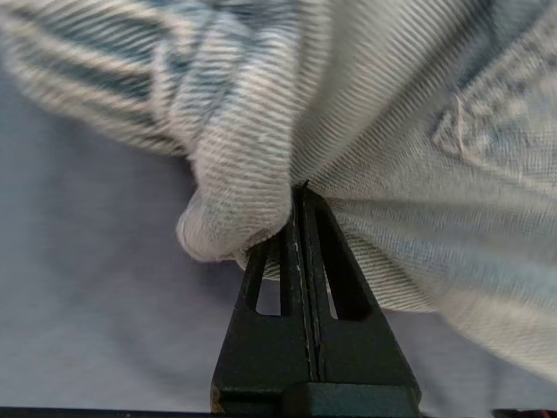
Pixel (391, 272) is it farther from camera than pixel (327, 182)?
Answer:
yep
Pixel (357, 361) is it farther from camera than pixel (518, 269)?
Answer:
nope
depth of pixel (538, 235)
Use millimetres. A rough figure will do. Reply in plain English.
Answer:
It's roughly 144 mm from the lens.
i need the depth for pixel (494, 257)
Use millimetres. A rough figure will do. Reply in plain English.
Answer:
About 148 mm.
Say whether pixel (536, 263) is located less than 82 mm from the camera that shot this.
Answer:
nope
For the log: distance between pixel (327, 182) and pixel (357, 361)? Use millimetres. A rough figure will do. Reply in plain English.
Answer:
My estimate is 67 mm.
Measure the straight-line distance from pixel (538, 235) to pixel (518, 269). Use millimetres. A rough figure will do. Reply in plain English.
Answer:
About 15 mm.
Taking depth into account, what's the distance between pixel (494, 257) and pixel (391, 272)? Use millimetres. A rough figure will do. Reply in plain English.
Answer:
39 mm
